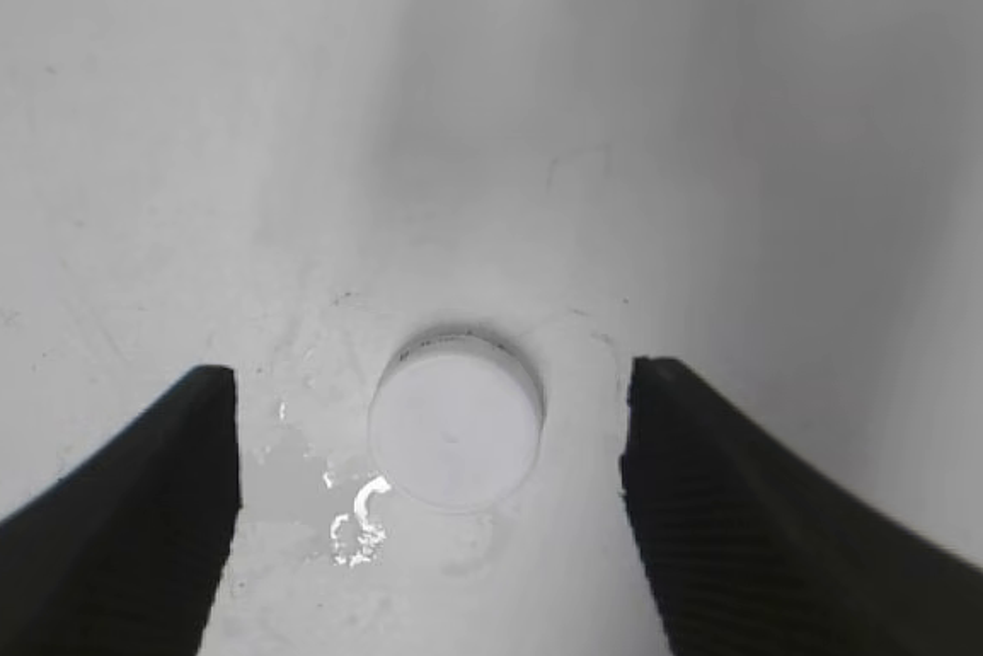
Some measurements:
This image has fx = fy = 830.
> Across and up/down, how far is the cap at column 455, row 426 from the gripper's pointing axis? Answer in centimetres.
0.5 centimetres to the right and 3.6 centimetres down
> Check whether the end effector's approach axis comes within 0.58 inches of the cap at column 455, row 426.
no
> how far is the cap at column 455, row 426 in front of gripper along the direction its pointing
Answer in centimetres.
4.7 centimetres
